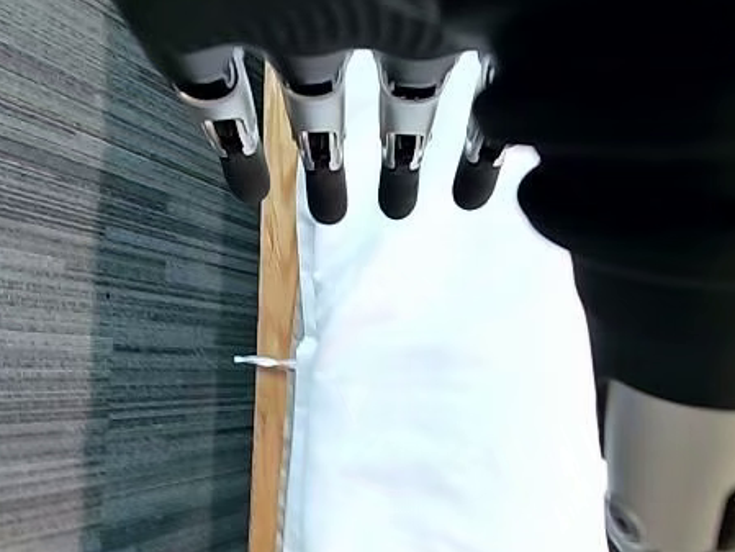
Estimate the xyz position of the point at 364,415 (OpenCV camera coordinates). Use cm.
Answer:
(-0.3, 11.1, 39.8)

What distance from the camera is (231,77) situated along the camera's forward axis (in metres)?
0.12

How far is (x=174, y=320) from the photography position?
72.2 cm

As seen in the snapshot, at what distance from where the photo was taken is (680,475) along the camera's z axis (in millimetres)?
75

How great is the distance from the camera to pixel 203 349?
75.5cm

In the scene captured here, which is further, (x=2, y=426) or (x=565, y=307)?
(x=2, y=426)

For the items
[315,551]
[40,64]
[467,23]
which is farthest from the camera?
[40,64]

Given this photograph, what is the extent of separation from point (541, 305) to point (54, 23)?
62.8cm

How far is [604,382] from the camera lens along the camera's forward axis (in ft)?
0.26

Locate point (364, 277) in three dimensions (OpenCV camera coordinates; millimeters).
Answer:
(-2, 2, 415)

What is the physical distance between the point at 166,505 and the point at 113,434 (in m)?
0.13

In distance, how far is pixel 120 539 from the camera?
0.64 m

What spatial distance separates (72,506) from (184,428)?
158 mm

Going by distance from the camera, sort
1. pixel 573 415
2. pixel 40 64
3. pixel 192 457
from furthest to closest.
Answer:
1. pixel 192 457
2. pixel 40 64
3. pixel 573 415

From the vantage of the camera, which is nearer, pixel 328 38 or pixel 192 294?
pixel 328 38

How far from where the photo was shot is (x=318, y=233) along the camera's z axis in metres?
0.43

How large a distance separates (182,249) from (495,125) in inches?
28.56

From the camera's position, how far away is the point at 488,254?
1.270 ft

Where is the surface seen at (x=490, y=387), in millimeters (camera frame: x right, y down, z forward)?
(90, 82, 365)

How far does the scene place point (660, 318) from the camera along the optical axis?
64mm

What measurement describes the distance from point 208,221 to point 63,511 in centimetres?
41.4

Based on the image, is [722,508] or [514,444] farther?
[514,444]

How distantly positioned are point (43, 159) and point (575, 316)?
588 millimetres
